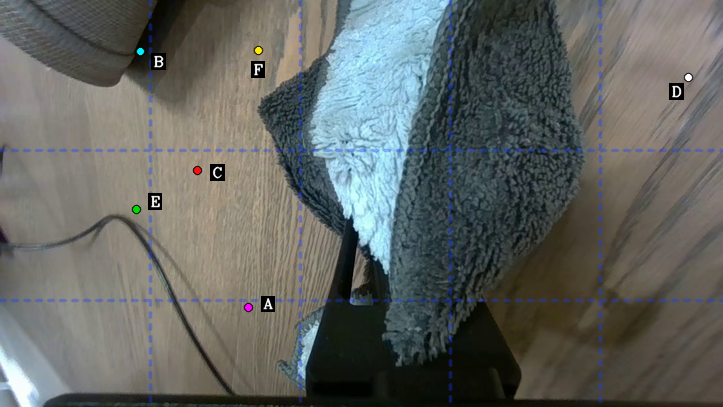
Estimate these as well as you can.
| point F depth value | 0.21 m. |
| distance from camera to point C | 0.29 m. |
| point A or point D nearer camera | Point D. |
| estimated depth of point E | 0.38 m. |
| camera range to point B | 0.28 m. |
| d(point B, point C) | 0.10 m. |
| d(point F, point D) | 0.20 m. |
